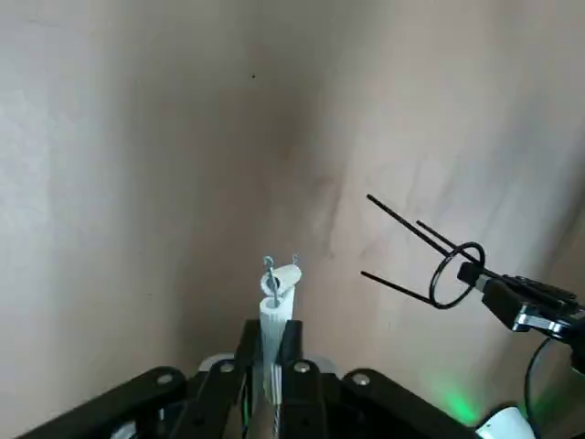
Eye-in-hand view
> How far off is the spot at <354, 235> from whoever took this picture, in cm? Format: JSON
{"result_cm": 50.2}
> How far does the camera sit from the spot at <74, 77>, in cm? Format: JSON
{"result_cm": 31.5}
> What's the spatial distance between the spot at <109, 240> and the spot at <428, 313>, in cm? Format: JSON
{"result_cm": 53.0}
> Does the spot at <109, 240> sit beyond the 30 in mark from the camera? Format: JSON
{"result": false}
